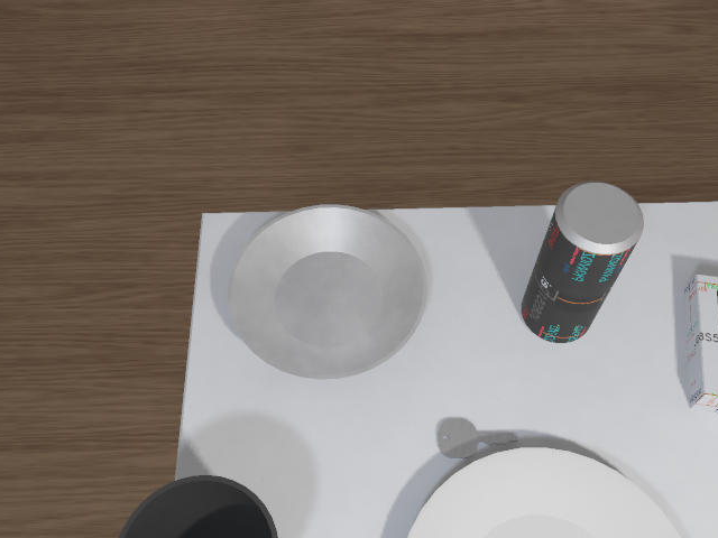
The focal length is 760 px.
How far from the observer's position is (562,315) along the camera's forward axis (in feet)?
1.691

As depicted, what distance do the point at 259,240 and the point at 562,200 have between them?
23.5 centimetres

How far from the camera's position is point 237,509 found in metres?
0.443

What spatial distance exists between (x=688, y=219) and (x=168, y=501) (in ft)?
1.471

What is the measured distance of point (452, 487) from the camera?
48.7 cm

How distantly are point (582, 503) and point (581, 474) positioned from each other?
0.018 meters

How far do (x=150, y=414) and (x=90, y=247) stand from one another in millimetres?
378

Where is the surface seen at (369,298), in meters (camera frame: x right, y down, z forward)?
(0.008, 0.022, 0.574)

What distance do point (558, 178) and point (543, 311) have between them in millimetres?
1097

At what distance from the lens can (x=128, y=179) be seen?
1577 mm

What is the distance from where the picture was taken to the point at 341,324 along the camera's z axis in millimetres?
563

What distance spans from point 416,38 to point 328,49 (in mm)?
208

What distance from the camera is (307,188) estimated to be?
155.9cm

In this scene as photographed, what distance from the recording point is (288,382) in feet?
1.789

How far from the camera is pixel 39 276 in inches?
57.69

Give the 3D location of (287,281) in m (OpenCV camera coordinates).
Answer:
(-0.054, 0.010, 0.582)

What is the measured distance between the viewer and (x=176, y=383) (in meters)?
1.350

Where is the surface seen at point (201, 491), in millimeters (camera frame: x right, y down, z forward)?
(-88, 124, 428)

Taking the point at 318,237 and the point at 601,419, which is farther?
the point at 318,237
